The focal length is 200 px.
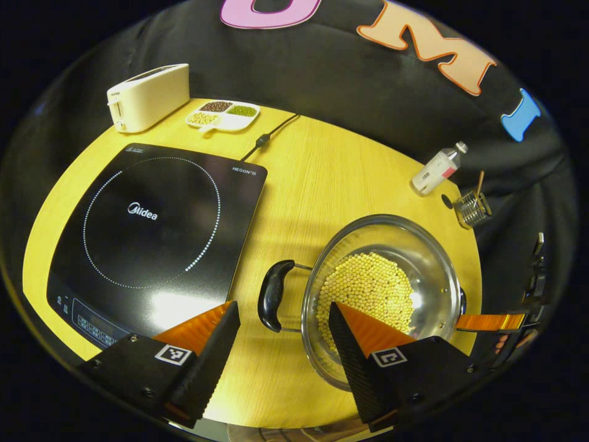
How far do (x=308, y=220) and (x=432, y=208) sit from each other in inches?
13.81

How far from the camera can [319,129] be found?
45.3cm

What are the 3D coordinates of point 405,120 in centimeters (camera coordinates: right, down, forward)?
(30.8, -31.4, 40.6)

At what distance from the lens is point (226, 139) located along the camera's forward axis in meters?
0.359

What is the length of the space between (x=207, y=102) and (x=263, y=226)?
455 millimetres

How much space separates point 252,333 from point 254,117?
19.25 inches

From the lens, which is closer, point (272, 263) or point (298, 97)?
point (272, 263)

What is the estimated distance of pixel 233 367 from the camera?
0.545ft

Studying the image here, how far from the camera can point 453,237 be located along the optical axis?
38.3 centimetres

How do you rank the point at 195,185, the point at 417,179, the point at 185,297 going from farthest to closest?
the point at 417,179 > the point at 195,185 > the point at 185,297

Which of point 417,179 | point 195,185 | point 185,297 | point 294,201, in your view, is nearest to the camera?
point 185,297

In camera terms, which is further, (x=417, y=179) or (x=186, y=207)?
(x=417, y=179)

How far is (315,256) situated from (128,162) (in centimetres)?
33.5

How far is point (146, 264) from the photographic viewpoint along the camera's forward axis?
0.161 metres

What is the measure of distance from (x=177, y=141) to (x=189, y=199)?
23.0 centimetres

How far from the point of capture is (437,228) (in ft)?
1.243

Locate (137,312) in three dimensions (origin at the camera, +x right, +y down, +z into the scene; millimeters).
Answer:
(-161, 107, 132)

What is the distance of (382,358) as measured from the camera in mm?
62

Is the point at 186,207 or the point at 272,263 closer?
the point at 186,207

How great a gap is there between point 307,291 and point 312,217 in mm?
156

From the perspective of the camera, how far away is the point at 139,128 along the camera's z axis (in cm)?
30.0

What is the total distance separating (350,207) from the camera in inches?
13.22

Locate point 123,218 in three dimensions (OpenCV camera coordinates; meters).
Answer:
(-0.209, -0.005, 0.173)
